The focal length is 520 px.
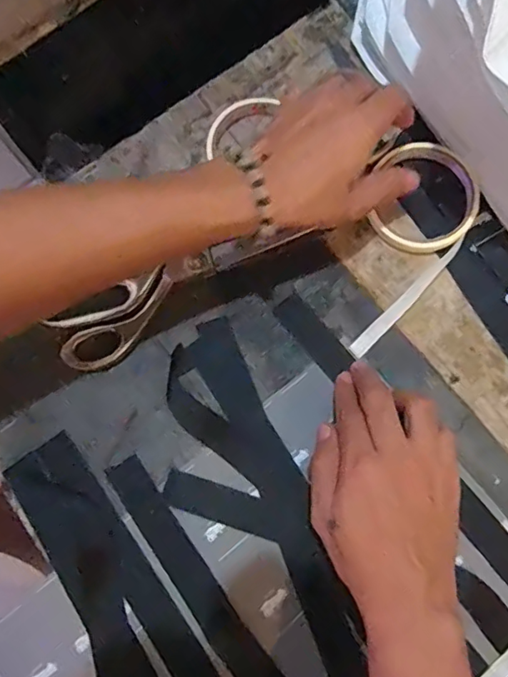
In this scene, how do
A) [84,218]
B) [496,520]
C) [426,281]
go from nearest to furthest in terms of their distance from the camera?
[84,218] → [496,520] → [426,281]

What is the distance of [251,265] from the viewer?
408mm

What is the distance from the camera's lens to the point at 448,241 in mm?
407

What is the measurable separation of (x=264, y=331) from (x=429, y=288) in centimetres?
13.5

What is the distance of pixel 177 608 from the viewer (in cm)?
35.2

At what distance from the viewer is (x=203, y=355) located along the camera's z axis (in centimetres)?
40.1

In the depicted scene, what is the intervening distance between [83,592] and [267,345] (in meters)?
0.215

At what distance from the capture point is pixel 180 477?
0.374 m

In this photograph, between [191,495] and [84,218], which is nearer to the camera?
[84,218]

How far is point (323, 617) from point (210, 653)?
7.9cm

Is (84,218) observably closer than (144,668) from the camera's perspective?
Yes

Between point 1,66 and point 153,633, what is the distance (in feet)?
1.503

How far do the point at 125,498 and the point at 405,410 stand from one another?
204mm

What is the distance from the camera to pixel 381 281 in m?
0.412

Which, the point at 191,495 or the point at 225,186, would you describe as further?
the point at 191,495

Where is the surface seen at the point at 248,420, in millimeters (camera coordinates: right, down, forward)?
(-4, 62, 385)

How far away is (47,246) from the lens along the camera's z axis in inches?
10.74

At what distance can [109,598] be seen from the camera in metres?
0.351

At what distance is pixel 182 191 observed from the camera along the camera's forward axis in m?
0.307

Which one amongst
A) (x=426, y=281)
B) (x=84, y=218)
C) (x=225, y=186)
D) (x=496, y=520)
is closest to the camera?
(x=84, y=218)

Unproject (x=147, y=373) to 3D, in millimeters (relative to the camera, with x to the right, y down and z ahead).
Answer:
(-79, 27, 395)

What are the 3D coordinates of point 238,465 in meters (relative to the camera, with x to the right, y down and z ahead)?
(-0.011, 0.093, 0.378)

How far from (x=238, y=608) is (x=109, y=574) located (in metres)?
0.091
